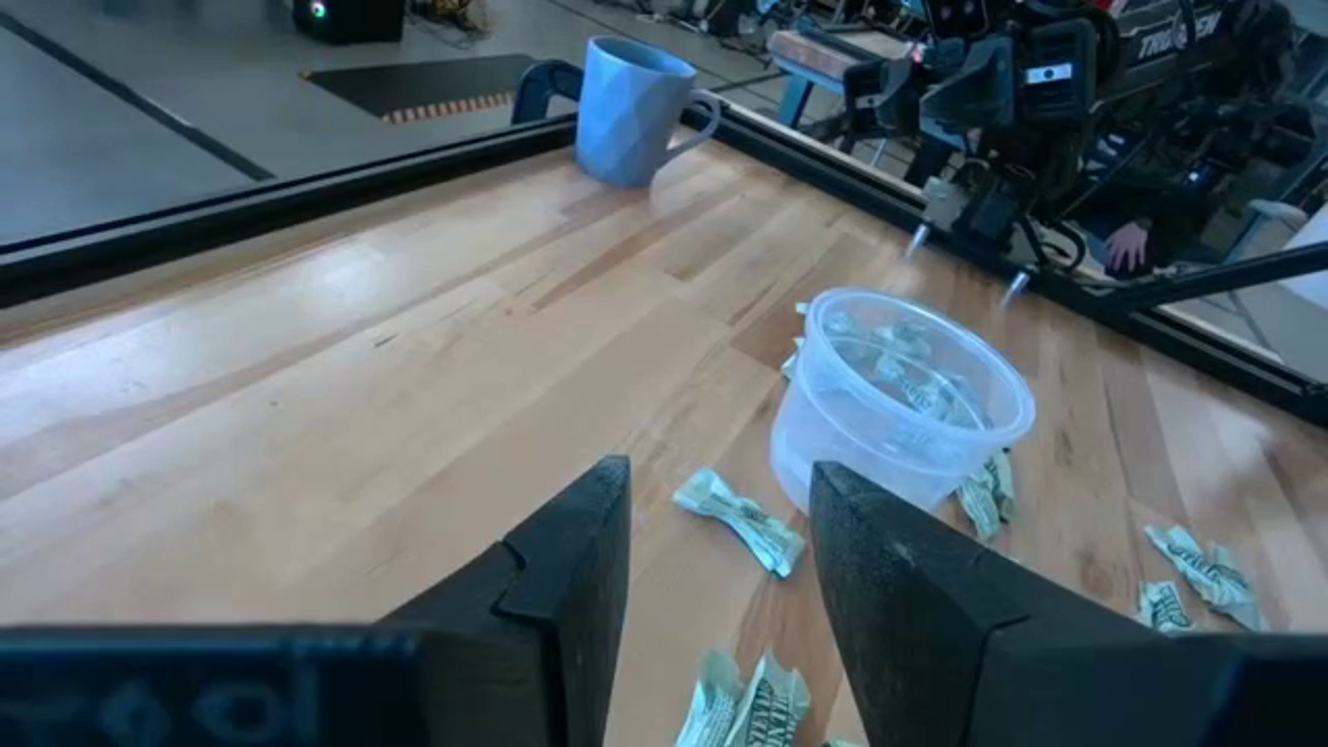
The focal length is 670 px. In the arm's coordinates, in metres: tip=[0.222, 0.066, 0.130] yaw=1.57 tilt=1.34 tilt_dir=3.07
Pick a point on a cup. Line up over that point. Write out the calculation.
Cup: pixel (899, 418)
Going straight down, the gripper lands: below the picture
Offset right in the picture ≈ 0.110 m
Offset up in the picture ≈ 0.148 m
Picture right, in the arm's axes = (cos(yaw), sin(yaw)) = (cos(1.57), sin(1.57)) = (0.001, 1.000)
Picture up, in the arm's axes = (-sin(yaw), cos(yaw)) = (-1.000, 0.001)
Move = offset right · picture right + offset up · picture up = 0.110 · (0.001, 1.000) + 0.148 · (-1.000, 0.001) = (-0.148, 0.110) m
Goal = tip + move = (0.222, 0.066) + (-0.148, 0.110) = (0.074, 0.176) m
Distance to move = √((-0.148)² + 0.110²) = 0.184 m
Lined up before the move (within 0.02 m)? 0.184 ≥ 0.02, so no
